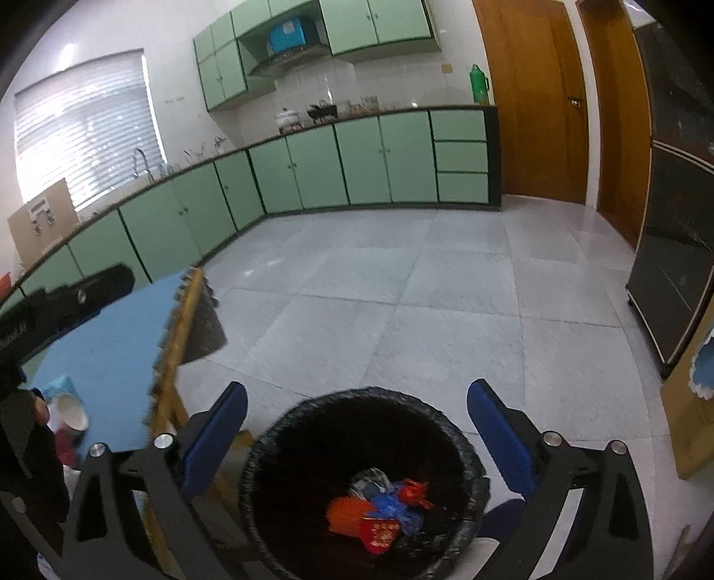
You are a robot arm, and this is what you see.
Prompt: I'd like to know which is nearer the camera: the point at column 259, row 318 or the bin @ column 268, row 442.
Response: The bin @ column 268, row 442

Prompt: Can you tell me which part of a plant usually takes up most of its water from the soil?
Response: The roots usually take up most of a plant's water from the soil.

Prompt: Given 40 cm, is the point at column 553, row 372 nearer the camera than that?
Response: No

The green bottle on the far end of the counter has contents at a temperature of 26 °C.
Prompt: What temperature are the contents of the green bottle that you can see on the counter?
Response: The contents of the green bottle are at 26 °C.

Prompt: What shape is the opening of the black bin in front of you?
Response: The opening of the black bin is round.

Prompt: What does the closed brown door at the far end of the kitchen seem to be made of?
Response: The brown door seems to be made of wood.

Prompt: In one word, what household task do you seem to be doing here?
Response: Cleaning

